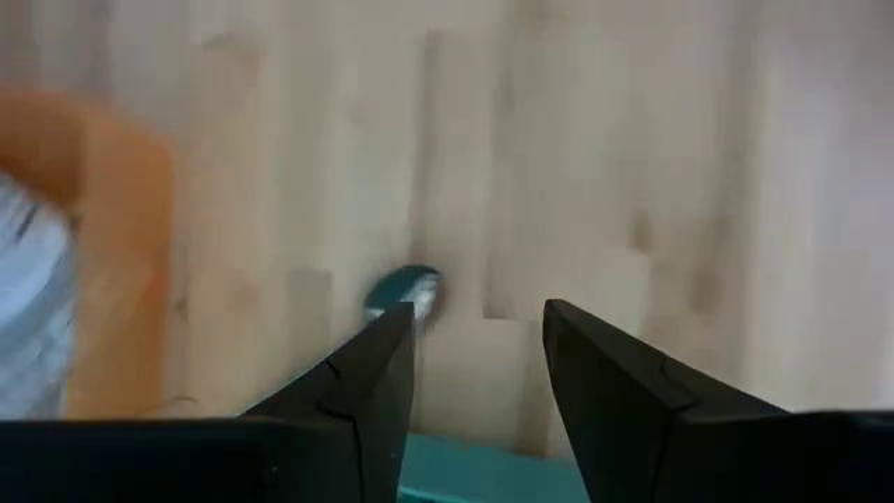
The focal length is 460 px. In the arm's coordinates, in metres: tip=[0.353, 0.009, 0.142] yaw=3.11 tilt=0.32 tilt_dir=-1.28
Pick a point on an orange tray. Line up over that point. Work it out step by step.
Orange tray: at (119, 252)
Spot straight below the gripper: (491, 263)
Offset right in the image ≈ -0.184 m
Offset up in the image ≈ 0.008 m
Image right, in the arm's axes = (cos(yaw), sin(yaw)) = (cos(3.11), sin(3.11)) = (-1.000, 0.032)
Image up, in the arm's axes = (-sin(yaw), cos(yaw)) = (-0.032, -1.000)
Move = offset right * image right + offset up * image up = -0.184 * (-1.000, 0.032) + 0.008 * (-0.032, -1.000) = (0.184, -0.014) m
New position = tip + move = (0.353, 0.009) + (0.184, -0.014) = (0.537, -0.005) m
Distance to move = sqrt(0.184^2 + (-0.014)^2) = 0.185 m
Lined up already (within 0.02 m)? 0.185 >= 0.02, so no
